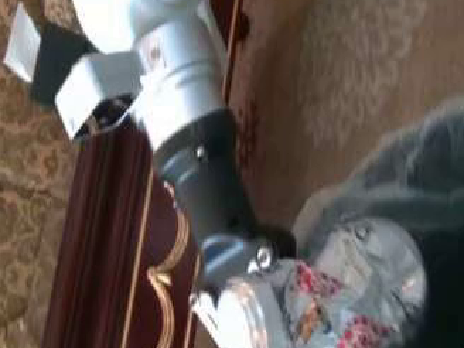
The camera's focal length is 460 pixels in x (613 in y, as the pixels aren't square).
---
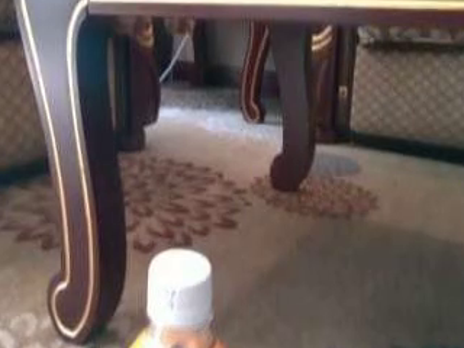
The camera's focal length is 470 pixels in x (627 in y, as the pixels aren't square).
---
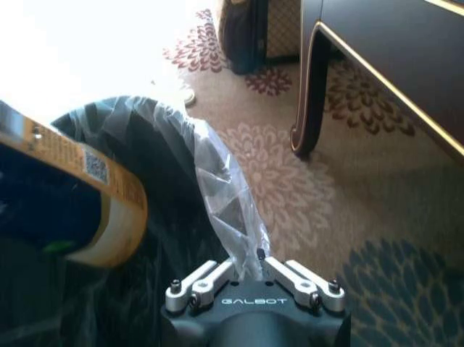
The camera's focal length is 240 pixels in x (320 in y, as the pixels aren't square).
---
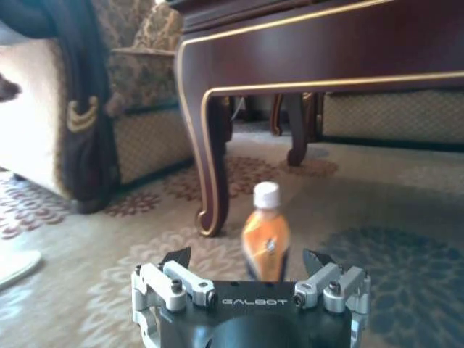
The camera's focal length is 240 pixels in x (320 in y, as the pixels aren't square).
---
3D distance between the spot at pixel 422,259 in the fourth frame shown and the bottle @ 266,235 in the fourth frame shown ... 0.463 m
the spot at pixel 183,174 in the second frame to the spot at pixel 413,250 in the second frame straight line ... 0.559 m
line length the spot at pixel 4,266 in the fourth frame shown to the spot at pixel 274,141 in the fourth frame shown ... 1.474 m
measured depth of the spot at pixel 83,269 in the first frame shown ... 0.627 m
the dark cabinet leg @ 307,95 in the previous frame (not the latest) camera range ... 0.632 m
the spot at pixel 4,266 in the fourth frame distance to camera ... 0.580 m
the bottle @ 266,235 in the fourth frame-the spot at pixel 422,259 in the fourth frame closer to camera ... The bottle @ 266,235 in the fourth frame
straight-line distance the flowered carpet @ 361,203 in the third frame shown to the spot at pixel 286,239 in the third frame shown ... 0.231 m
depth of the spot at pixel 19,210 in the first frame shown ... 2.144 m
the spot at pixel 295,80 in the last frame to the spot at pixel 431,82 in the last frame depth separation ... 0.114 m
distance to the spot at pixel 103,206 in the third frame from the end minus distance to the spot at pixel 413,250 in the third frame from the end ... -0.347 m
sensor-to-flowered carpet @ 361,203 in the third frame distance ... 0.630 m
